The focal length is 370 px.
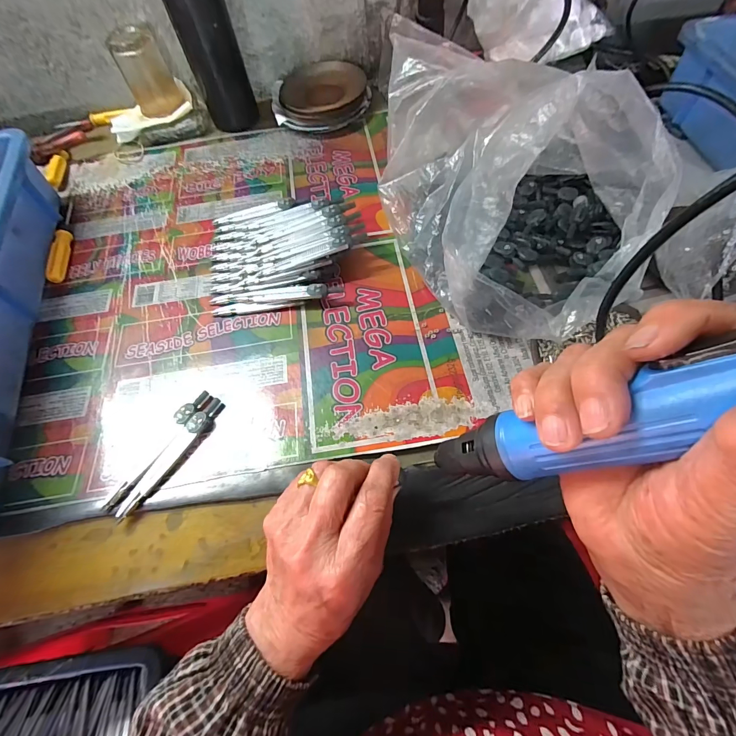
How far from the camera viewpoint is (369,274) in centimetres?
37.5

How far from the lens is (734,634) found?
0.15 meters

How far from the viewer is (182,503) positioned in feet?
0.92

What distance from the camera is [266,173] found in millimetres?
460

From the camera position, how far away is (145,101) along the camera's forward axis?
1.606ft

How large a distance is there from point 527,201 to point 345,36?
1.165 feet

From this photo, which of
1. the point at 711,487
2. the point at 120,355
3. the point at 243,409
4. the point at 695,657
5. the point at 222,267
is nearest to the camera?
the point at 711,487

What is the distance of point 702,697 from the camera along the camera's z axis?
16.4 centimetres

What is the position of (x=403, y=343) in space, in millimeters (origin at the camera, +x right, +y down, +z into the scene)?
(32, -22, 336)

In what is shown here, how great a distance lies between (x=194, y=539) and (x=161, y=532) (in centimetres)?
2.6

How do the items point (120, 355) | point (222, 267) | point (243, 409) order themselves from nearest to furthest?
point (243, 409), point (120, 355), point (222, 267)

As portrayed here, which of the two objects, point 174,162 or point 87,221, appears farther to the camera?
point 174,162

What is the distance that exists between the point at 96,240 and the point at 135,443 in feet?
0.89

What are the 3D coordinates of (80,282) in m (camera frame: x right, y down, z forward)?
(-0.305, -0.091, 0.392)

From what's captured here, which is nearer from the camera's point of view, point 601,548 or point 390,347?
point 601,548

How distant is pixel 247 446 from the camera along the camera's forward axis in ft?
0.96

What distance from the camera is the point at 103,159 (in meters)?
0.49

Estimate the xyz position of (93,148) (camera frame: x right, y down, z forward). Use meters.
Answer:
(-0.367, -0.293, 0.494)

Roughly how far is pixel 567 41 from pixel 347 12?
0.922 ft

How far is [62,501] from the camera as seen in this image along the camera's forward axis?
0.941 ft

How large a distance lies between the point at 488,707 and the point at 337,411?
259 mm

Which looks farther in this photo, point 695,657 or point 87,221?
point 87,221

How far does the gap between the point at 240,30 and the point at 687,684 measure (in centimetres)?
73.2
